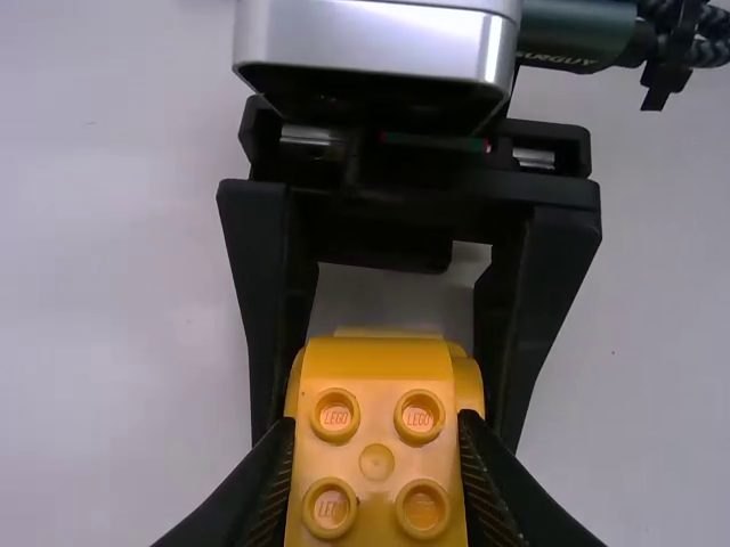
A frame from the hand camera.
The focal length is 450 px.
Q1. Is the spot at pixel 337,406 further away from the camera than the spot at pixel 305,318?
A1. No.

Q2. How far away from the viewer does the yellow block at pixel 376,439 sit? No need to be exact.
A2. 8 cm.

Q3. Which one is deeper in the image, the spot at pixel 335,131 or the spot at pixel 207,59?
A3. The spot at pixel 207,59.

